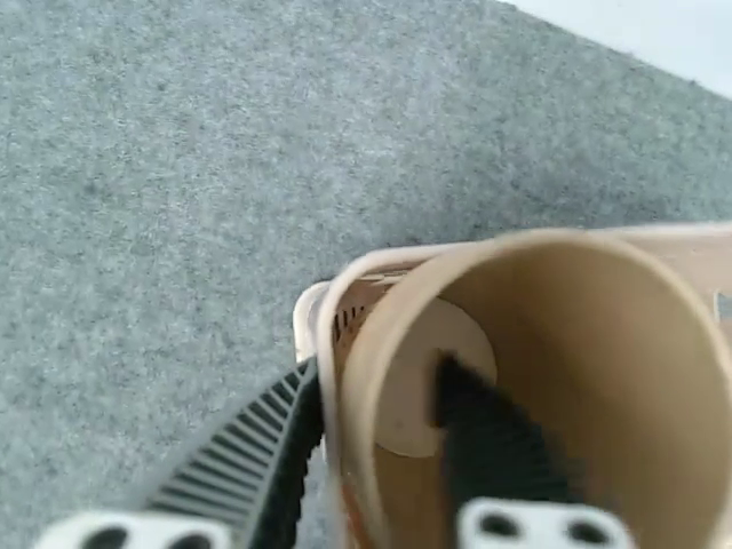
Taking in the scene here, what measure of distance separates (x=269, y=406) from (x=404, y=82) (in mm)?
228

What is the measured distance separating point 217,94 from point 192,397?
15.2cm

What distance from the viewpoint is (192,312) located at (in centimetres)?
25.3

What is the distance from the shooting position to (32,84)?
26.1 cm

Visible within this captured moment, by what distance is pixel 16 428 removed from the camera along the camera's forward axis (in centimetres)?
24.4

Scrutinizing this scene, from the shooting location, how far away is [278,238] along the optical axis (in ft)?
0.861

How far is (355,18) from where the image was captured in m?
0.287

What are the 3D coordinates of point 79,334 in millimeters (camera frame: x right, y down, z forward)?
(-132, 31, 248)

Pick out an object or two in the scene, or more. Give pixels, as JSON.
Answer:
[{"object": "cup", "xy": [549, 343]}]

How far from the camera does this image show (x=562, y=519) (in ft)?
0.240

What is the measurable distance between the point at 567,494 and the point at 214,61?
0.845ft

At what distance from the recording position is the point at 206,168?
260mm

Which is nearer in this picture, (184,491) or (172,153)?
(184,491)

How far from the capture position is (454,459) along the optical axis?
90mm

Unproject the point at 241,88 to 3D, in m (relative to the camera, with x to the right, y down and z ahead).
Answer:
(-0.059, -0.094, 0.269)

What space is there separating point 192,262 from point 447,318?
0.131m

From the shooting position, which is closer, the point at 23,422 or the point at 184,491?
the point at 184,491
